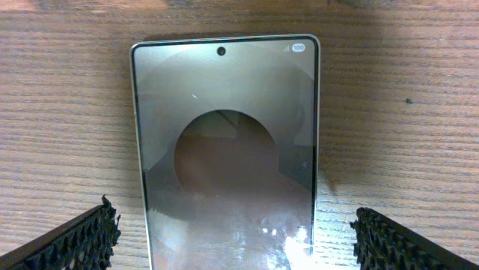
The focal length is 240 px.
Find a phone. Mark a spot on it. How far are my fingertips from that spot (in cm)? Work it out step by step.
Where the fingertips would meet: at (238, 221), depth ≈ 9.5 cm
Phone: at (227, 90), depth ≈ 10.0 cm
Ahead = object depth - fingertip depth = 10.0 - 9.5 = 0.5 cm
Right of the fingertips ≈ -0.5 cm
Down from the fingertips ≈ -5.2 cm
Total distance = √(ahead² + right² + down²) = √(0.5² + (-0.5)² + (-5.2)²) = 5.2 cm
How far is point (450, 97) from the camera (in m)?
0.104
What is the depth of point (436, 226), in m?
0.114
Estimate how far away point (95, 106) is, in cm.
11.4
